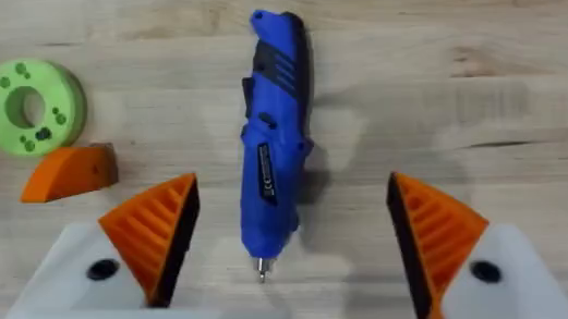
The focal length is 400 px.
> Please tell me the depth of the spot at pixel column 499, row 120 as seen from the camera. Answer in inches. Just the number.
13.5
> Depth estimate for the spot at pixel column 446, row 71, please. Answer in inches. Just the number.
13.5
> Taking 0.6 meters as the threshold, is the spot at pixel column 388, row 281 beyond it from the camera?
no
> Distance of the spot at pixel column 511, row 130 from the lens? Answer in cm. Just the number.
34.2
